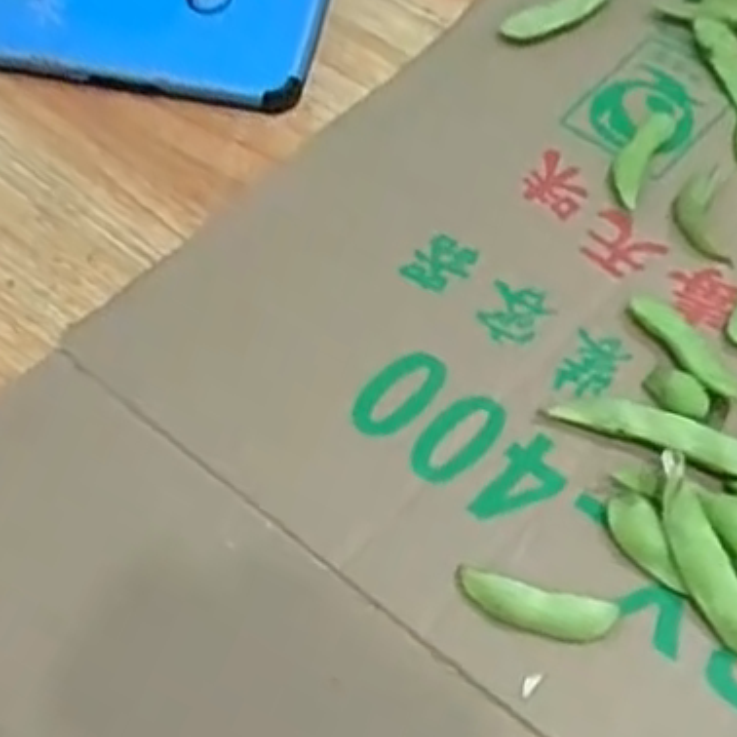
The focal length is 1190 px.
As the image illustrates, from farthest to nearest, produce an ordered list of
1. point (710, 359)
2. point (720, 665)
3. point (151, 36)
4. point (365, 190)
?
point (151, 36)
point (365, 190)
point (710, 359)
point (720, 665)

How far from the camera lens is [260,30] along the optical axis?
0.448m

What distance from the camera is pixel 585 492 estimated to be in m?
0.342

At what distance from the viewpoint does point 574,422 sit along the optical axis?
1.153 feet

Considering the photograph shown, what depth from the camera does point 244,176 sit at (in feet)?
1.382

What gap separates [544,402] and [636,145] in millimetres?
106

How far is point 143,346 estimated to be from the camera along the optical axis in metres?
0.377

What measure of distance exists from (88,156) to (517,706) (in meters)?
0.251

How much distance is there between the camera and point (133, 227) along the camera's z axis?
41.4 centimetres

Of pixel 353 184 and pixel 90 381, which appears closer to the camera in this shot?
pixel 90 381

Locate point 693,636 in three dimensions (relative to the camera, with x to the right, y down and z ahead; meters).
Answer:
(0.088, 0.072, 0.314)

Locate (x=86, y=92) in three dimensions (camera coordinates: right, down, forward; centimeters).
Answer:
(-10.5, -10.1, 45.7)

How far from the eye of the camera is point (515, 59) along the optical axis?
1.450 ft

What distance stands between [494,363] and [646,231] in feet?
0.237

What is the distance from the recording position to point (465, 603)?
323mm

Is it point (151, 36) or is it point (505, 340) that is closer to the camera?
point (505, 340)

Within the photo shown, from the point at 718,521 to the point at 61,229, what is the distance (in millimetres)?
239

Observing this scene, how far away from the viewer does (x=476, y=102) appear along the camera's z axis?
43.1 centimetres

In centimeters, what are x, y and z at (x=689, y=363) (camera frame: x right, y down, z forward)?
(9.7, -0.1, 35.9)

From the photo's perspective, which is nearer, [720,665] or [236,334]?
[720,665]

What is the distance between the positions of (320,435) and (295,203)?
93 millimetres

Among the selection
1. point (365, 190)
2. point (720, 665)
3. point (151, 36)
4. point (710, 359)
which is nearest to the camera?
point (720, 665)

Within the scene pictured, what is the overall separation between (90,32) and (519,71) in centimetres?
15.8
